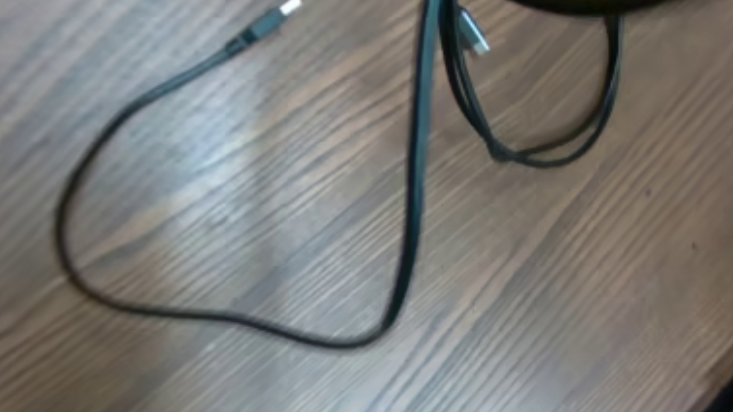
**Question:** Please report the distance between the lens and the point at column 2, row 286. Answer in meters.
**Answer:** Roughly 0.325 meters

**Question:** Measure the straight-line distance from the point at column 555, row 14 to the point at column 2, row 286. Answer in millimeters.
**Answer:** Roughly 373 millimeters

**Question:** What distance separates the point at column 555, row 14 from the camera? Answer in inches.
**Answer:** Roughly 16.9 inches

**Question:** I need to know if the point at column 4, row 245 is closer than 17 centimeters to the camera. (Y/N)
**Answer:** N

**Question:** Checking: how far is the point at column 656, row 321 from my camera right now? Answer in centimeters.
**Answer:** Roughly 45.7 centimeters

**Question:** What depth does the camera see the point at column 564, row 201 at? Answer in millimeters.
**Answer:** Roughly 432 millimeters

